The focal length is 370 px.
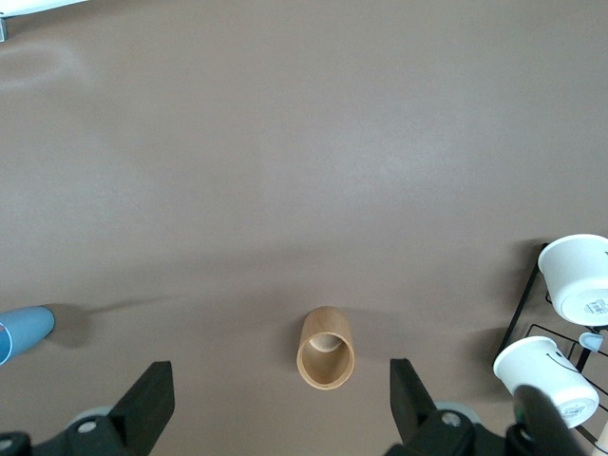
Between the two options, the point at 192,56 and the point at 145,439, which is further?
the point at 192,56

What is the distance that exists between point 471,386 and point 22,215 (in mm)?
826

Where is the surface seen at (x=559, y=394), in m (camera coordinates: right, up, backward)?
(0.309, -0.202, -0.444)

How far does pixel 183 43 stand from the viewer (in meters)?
0.59

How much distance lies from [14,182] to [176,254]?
307mm

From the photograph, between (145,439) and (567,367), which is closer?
(145,439)

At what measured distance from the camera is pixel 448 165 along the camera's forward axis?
0.58m

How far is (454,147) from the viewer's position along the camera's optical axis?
58.1 centimetres

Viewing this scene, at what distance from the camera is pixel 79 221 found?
2.062 feet

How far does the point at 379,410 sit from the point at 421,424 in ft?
1.93

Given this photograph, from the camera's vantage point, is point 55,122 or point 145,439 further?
point 55,122

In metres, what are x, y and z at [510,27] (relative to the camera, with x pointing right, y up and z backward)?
(0.313, 0.310, -0.557)

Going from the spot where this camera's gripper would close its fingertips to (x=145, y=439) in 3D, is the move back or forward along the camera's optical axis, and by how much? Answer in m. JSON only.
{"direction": "back", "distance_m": 0.040}

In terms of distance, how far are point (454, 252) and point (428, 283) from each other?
6.6cm

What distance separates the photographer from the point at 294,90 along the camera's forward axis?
586 mm

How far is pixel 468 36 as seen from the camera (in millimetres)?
562

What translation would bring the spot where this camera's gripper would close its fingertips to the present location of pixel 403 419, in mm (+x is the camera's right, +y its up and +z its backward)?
(44, -6, 37)

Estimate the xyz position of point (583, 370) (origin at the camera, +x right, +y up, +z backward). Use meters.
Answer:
(0.452, -0.229, -0.593)

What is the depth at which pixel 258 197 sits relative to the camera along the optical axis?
60.7 centimetres

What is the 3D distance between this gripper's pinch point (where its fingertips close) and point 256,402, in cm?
54.1

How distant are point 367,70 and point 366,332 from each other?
427mm

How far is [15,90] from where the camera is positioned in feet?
2.00

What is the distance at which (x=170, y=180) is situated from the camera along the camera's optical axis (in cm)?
61.3

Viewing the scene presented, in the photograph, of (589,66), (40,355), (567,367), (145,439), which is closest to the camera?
(145,439)

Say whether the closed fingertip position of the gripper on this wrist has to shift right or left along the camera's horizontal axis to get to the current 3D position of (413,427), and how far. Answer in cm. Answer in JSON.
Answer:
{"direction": "right", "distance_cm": 4.4}

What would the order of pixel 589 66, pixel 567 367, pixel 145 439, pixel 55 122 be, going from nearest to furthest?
pixel 145 439, pixel 567 367, pixel 589 66, pixel 55 122

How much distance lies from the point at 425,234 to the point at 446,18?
1.101 feet
